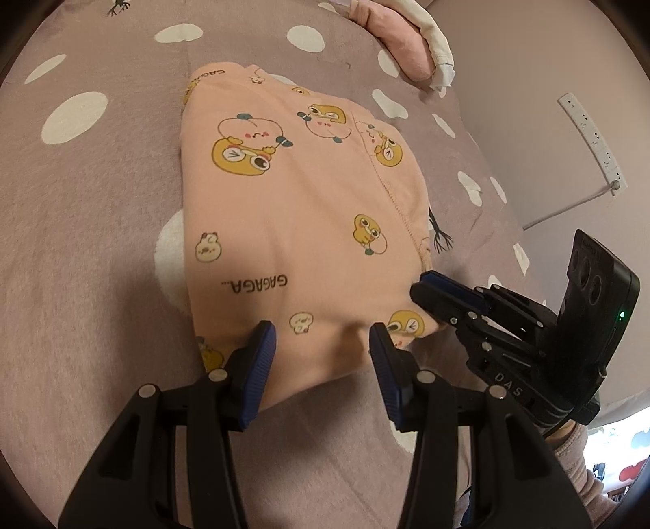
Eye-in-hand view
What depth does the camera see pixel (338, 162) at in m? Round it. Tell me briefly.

Around 0.16 m.

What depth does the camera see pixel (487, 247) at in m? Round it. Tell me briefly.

Around 0.30 m.

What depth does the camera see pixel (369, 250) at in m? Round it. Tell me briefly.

Around 0.15 m.

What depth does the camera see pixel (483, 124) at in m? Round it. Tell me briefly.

Around 0.76 m.

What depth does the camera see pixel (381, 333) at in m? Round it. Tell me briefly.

Around 0.11 m.

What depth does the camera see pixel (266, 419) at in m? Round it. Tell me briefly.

Around 0.10 m.

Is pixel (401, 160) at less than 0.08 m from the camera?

No.

